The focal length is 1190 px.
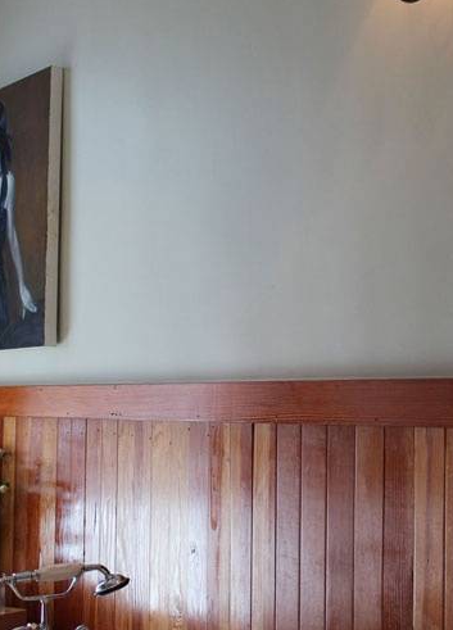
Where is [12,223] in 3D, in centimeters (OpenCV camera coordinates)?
(-69, -29, 384)

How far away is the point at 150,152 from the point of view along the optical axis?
3.27 metres

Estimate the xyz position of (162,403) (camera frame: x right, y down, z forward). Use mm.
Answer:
(-168, 231, 3098)

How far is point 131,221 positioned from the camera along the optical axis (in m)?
3.33

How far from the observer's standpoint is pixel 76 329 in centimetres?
356

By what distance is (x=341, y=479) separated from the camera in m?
2.56

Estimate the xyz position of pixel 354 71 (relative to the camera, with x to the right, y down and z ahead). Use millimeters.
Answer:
(286, -542, 2645)

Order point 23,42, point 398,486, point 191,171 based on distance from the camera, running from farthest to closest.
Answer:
point 23,42 > point 191,171 > point 398,486

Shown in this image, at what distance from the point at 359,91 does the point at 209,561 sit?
3.88 ft

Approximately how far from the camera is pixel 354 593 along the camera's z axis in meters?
2.50

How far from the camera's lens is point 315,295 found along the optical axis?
2708 mm

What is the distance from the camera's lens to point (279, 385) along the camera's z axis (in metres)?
2.74

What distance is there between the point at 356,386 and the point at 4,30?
84.8 inches

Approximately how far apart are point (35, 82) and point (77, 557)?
148 cm

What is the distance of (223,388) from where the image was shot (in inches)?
114

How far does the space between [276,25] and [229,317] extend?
723 millimetres

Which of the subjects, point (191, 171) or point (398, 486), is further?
point (191, 171)

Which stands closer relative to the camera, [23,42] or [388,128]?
[388,128]

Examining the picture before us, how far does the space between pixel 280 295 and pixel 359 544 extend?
24.9 inches

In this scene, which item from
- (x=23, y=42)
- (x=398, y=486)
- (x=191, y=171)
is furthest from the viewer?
(x=23, y=42)

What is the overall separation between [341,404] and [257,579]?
1.64 ft

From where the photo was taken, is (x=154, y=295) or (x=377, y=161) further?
(x=154, y=295)

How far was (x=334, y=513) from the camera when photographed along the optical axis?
2571mm
